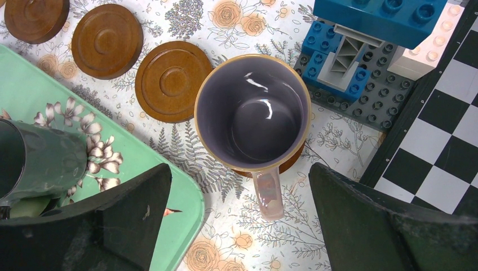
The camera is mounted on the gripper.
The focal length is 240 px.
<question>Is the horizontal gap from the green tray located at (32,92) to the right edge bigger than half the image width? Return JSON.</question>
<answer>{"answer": "yes"}</answer>
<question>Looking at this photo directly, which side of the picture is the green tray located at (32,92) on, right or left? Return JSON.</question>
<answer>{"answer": "left"}</answer>
